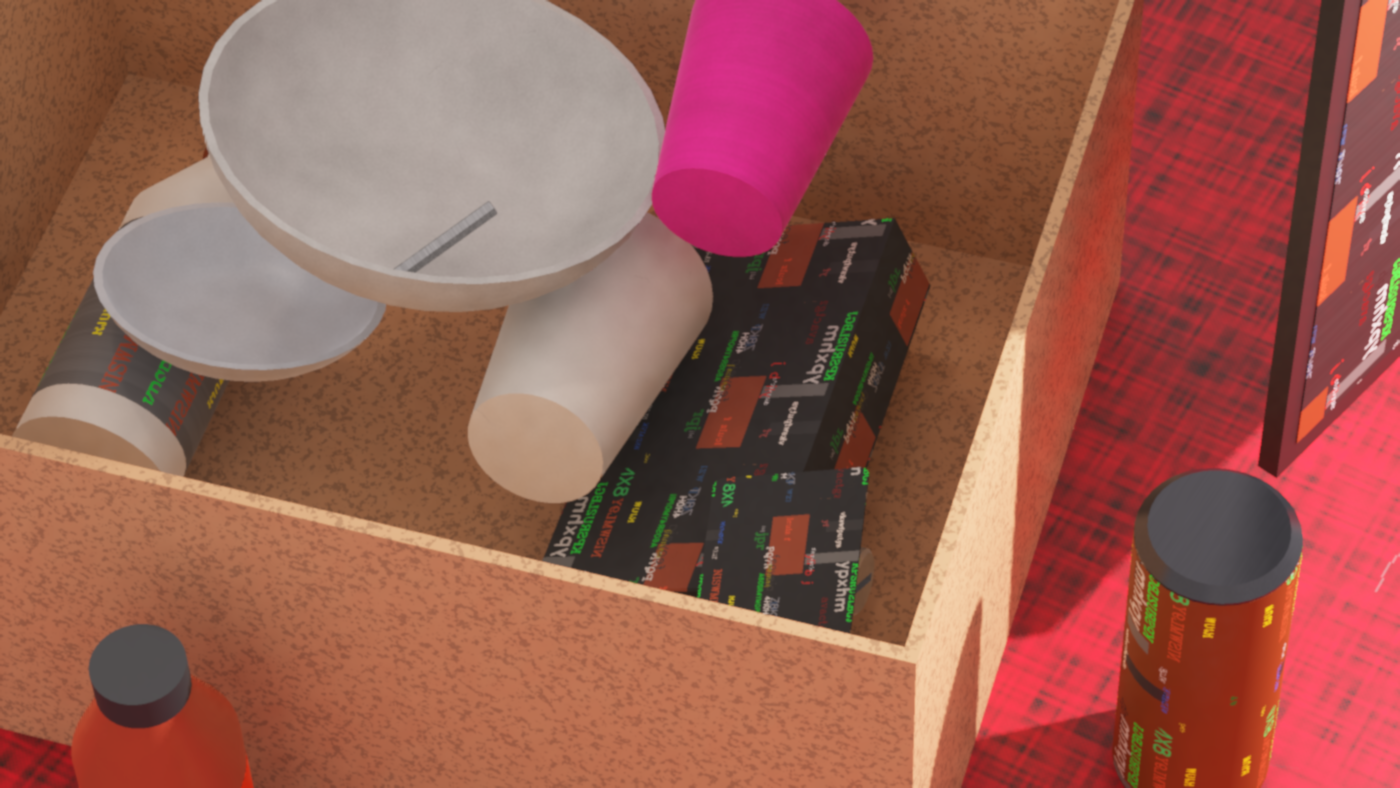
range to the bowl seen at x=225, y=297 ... 1.44m.
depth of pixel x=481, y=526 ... 1.44m.
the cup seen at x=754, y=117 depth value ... 1.34m.
